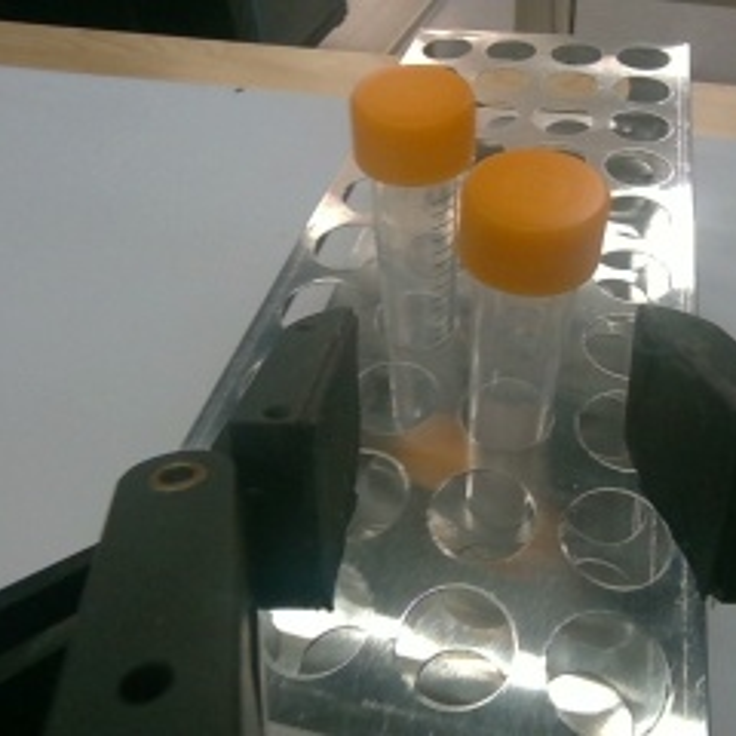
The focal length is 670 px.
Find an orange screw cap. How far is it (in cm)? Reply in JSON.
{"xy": [412, 99], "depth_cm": 10.7}
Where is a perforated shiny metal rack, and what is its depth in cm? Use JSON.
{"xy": [513, 624], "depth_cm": 10.6}
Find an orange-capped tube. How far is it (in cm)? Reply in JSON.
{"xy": [535, 222], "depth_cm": 7.6}
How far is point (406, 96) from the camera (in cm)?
10.7
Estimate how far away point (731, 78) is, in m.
1.75
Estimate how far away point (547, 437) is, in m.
0.13
